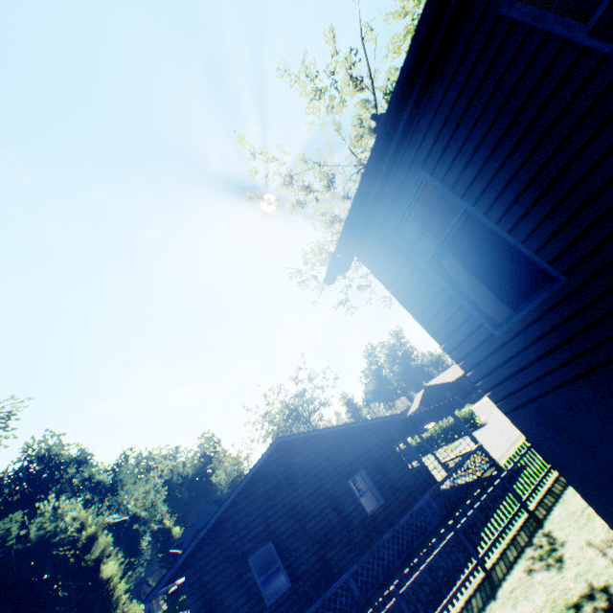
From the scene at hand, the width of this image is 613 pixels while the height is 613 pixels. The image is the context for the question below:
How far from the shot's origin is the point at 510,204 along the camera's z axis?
320 cm

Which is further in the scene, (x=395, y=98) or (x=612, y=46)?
(x=395, y=98)

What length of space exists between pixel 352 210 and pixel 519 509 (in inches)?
434

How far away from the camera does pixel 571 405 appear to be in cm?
334

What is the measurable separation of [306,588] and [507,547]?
7.37m

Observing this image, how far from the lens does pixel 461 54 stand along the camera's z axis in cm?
313

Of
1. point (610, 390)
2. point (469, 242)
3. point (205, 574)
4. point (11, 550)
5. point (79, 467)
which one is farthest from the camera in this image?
point (79, 467)

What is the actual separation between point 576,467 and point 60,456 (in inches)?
2259

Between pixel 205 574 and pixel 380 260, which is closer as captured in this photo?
pixel 380 260

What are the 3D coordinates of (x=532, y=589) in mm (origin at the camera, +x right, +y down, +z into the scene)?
(4930, 6186, 6699)

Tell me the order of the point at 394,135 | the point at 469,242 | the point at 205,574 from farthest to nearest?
the point at 205,574 → the point at 469,242 → the point at 394,135

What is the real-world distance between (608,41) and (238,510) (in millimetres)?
15394

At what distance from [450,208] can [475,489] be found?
15.4 m

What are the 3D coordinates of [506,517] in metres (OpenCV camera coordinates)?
(6.11, 6.47, 9.38)

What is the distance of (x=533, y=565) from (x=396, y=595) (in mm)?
3371

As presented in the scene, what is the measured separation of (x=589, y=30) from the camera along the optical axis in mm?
2375

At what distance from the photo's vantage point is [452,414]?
17.3m

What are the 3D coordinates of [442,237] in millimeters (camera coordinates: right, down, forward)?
(1750, -897, 3957)

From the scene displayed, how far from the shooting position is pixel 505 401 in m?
3.97

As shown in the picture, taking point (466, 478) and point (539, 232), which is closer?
point (539, 232)

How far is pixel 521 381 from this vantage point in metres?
3.71

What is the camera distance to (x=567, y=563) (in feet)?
21.9

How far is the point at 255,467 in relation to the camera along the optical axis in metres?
13.1
